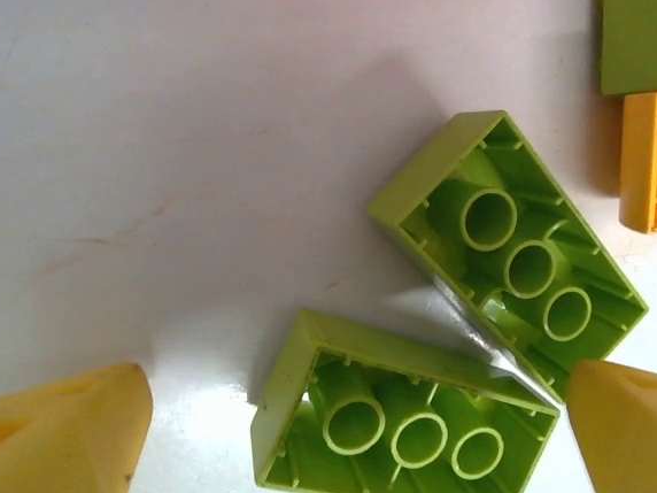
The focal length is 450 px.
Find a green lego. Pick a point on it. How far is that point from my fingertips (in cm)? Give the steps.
Where the fingertips would meet: pixel (357, 385), depth ≈ 9.4 cm
Green lego: pixel (368, 410), depth ≈ 9.7 cm
Ahead = object depth - fingertip depth = 9.7 - 9.4 = 0.3 cm
Right of the fingertips ≈ 0.2 cm
Down from the fingertips ≈ 0.7 cm
Distance = sqrt(ahead^2 + right^2 + down^2) = sqrt(0.3^2 + 0.2^2 + 0.7^2) = 0.8 cm
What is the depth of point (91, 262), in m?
0.093
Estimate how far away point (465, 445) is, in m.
0.108
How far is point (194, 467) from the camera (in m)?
0.107
